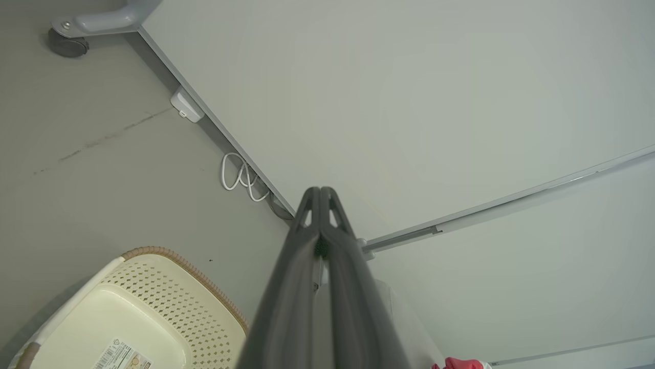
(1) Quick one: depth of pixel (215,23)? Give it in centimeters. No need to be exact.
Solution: 59
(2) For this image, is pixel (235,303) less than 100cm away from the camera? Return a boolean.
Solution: True
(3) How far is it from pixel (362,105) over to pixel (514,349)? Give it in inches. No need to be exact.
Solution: 60
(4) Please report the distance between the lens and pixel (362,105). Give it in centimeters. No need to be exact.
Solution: 66
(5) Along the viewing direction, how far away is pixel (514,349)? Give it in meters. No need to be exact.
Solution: 1.24
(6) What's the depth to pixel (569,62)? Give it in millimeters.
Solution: 553
